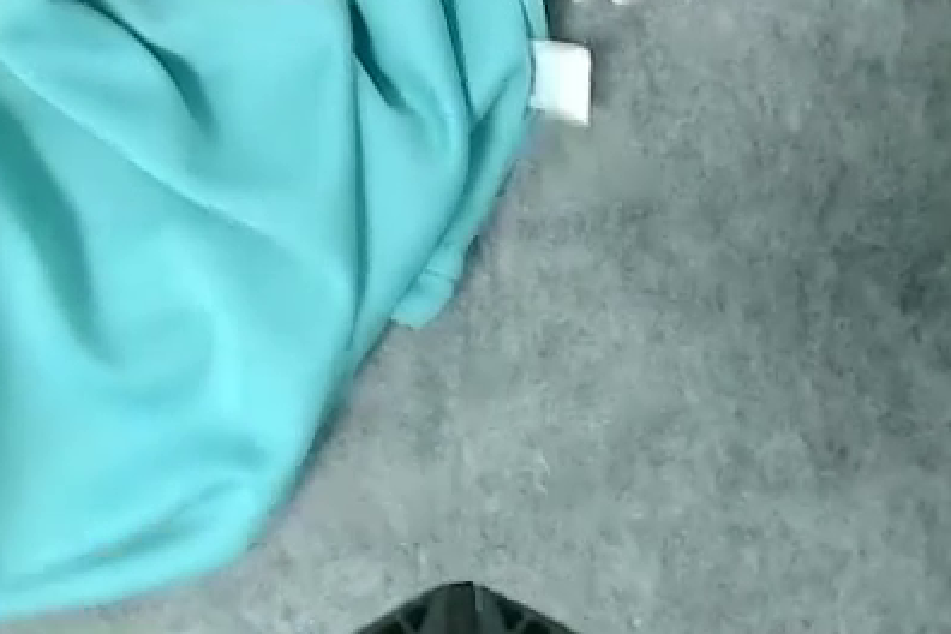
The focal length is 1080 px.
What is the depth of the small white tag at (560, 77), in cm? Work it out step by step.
Actual size ≈ 1.4 cm
Endpoints: (560, 42), (560, 116)
Size in pixels = 116 − 42 = 74 px
Distance = focal length × actual size ÷ size in pixels = 1080 × 1.4 ÷ 74 = 20.4 cm
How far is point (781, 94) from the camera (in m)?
0.224
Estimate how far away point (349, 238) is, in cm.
21.1
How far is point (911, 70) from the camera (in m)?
0.221
